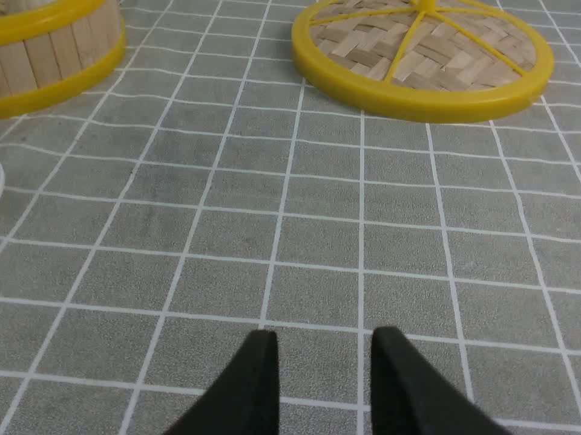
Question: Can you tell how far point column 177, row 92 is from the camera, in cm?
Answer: around 43.5 centimetres

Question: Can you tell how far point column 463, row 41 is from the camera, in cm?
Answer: around 45.0 centimetres

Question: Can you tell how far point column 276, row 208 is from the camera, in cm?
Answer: around 33.5 centimetres

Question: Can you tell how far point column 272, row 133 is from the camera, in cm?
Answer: around 39.7 centimetres

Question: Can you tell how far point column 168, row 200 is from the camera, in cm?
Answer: around 33.7 centimetres

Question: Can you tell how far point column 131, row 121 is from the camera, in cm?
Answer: around 40.1 centimetres

